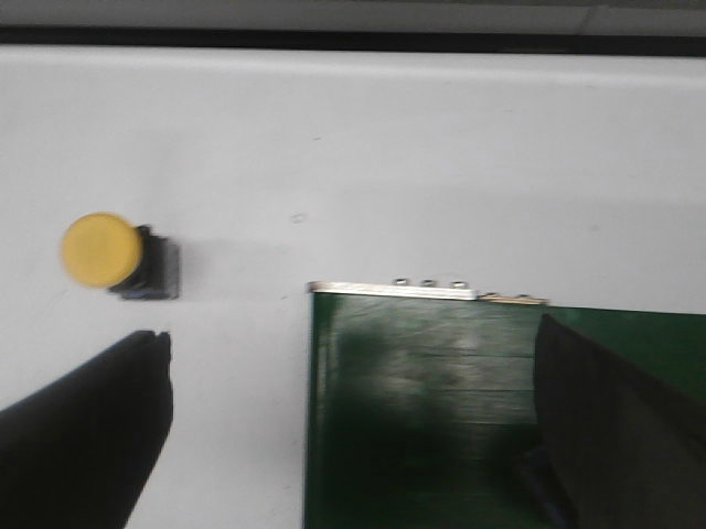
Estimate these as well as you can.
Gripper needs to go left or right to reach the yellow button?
left

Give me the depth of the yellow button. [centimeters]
26.1

